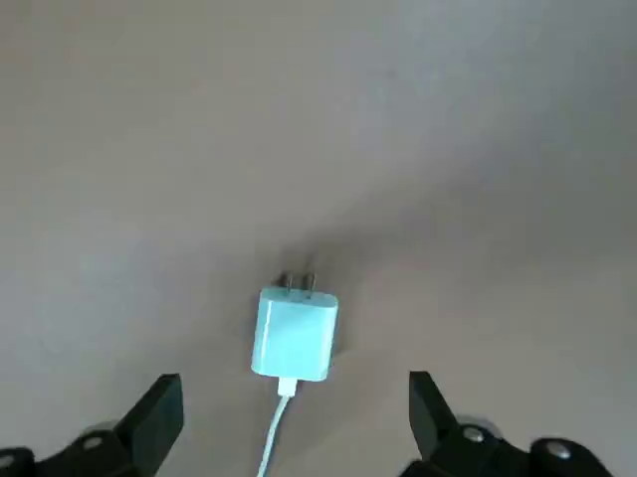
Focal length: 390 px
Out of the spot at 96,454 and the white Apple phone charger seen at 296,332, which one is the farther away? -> white Apple phone charger seen at 296,332
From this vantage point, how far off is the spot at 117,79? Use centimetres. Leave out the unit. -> 20.8
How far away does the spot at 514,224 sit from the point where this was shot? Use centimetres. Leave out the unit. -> 22.2
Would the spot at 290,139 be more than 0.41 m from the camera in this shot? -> no
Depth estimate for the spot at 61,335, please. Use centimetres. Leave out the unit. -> 23.0
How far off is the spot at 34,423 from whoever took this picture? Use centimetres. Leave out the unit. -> 23.8
